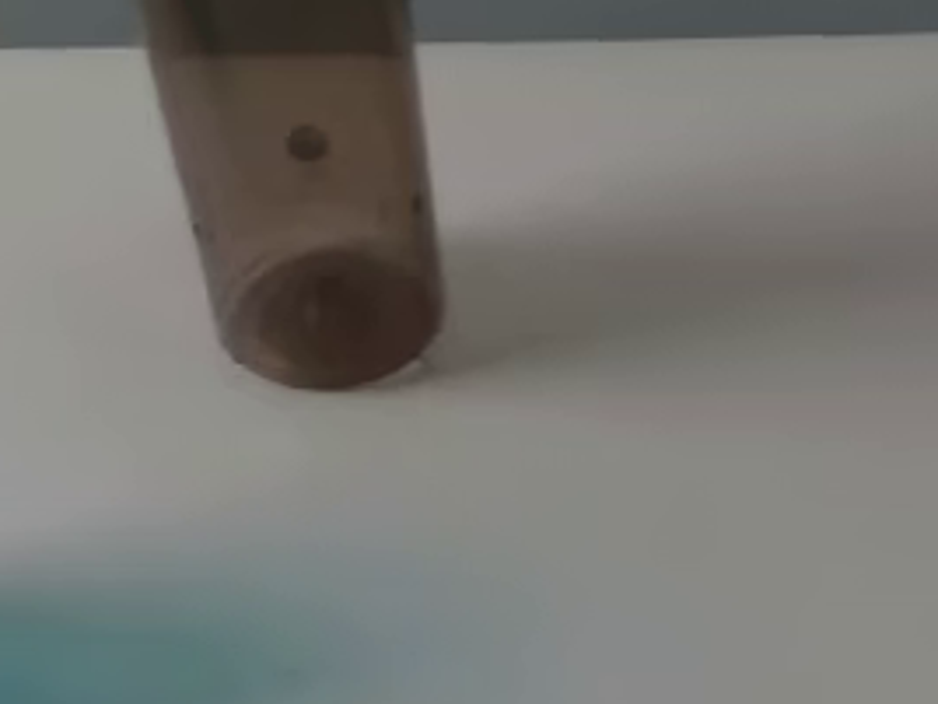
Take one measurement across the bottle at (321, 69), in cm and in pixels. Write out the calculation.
Physical size ≈ 6.0 cm
Edge pixels: (160, 89), (410, 59)
Size in pixels = √((410 - 160)² + (89 - 59)²) = 252 px
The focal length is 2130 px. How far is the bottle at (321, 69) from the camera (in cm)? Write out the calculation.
Depth = focal length × physical size / size in pixels = 2130 × 6.0 / 252 = 50.7 cm
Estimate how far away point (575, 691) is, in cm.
48.5
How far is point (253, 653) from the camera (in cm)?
49.6
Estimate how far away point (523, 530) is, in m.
0.52
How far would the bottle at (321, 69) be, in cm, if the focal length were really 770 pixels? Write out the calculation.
Depth = focal length × physical size / size in pixels = 770 × 6.0 / 252 = 18.3 cm
